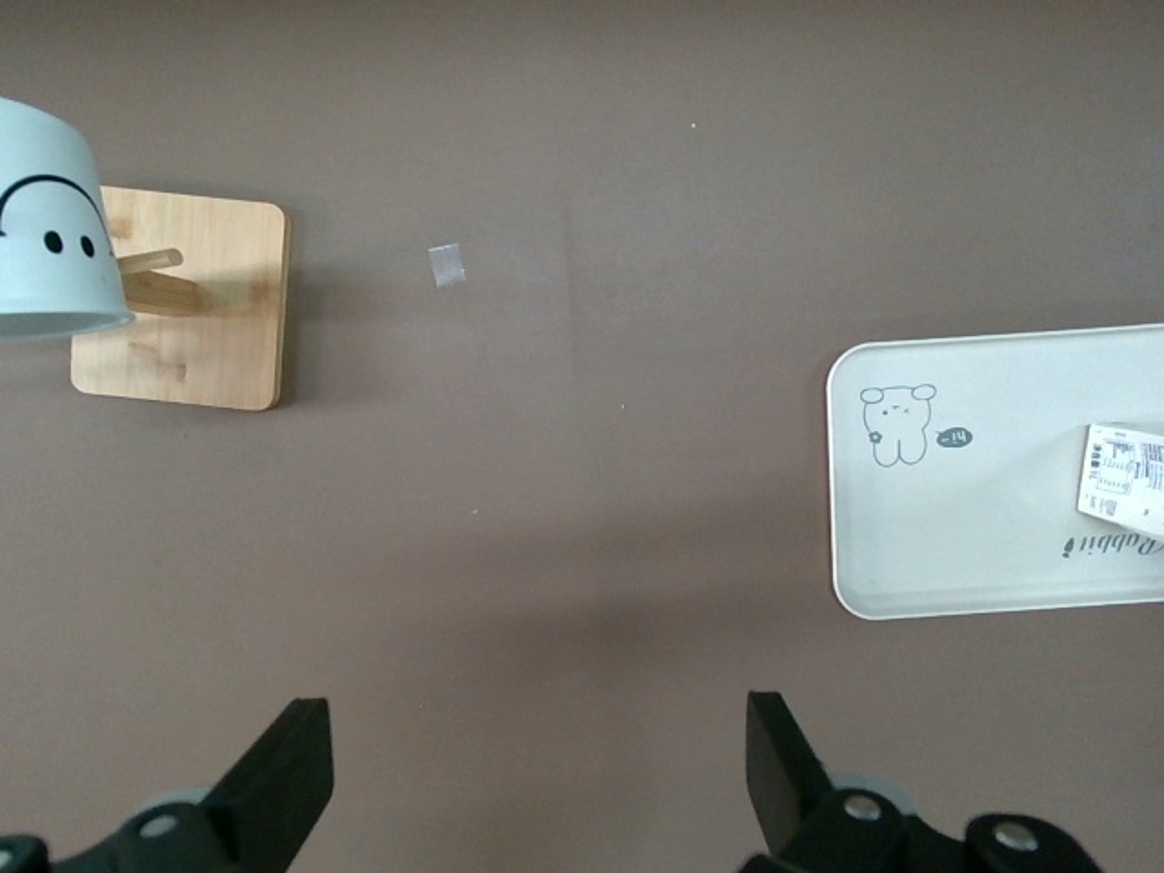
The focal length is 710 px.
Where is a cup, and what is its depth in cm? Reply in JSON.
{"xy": [46, 226], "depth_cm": 28.5}
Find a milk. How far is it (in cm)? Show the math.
Position in the image: (1126, 477)
Edge pixels: (1119, 524), (1132, 430)
Size in the image = √((1132 − 1119)² + (524 − 430)²) = 95 px
Real size ≈ 7.0 cm
Distance from the camera = focal length × real size / size in the image = 710 × 7.0 / 95 = 52.3 cm
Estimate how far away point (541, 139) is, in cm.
53.6
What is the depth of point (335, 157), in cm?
53.8
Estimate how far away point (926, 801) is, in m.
0.577
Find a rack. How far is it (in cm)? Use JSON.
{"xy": [191, 301], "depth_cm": 53.1}
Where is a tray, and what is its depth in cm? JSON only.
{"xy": [983, 511], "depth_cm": 55.5}
